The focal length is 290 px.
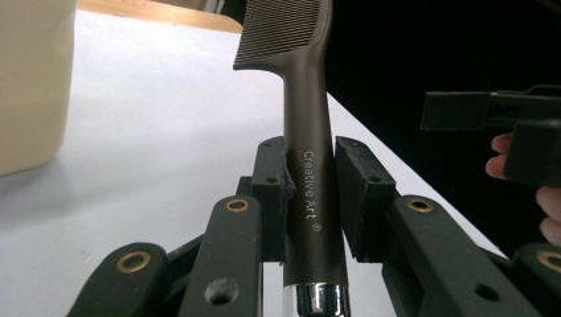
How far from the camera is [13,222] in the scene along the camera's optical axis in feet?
0.46

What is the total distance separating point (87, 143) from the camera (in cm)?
19.0

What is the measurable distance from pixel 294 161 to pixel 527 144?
0.281ft

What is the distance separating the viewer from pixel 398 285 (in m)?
0.07

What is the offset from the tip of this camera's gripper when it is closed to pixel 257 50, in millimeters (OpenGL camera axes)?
(-21, 55, -29)

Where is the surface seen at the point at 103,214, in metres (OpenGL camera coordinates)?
(-0.101, -0.032, -0.163)

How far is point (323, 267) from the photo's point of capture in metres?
0.08

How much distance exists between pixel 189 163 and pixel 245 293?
0.614 feet

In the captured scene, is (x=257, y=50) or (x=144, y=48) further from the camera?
(x=144, y=48)

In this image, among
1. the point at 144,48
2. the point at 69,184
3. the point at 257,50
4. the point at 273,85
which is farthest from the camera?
the point at 273,85

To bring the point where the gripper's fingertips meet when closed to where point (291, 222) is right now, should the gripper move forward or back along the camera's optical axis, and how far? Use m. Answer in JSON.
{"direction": "back", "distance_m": 0.024}

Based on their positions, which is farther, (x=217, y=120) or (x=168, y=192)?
(x=217, y=120)

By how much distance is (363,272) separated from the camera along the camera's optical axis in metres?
0.23

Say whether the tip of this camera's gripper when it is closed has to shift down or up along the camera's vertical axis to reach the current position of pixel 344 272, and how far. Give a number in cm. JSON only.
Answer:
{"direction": "down", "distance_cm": 3.1}

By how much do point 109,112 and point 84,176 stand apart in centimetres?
6.4

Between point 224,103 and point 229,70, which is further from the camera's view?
point 229,70

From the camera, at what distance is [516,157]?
107 mm

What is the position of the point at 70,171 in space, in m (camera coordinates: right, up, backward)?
(-0.126, -0.007, -0.171)

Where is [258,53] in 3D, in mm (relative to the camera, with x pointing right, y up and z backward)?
(-11, 51, -139)

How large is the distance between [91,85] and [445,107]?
26.0cm

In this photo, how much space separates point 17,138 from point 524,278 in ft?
0.62

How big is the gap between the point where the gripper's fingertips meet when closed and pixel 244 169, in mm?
143

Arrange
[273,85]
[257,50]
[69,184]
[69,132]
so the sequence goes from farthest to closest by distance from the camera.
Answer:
1. [273,85]
2. [69,132]
3. [69,184]
4. [257,50]

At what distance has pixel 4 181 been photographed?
0.491ft

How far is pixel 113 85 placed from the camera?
23.9 centimetres

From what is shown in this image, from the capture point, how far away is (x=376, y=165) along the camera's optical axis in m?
0.08

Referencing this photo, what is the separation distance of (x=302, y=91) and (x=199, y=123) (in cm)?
17.6
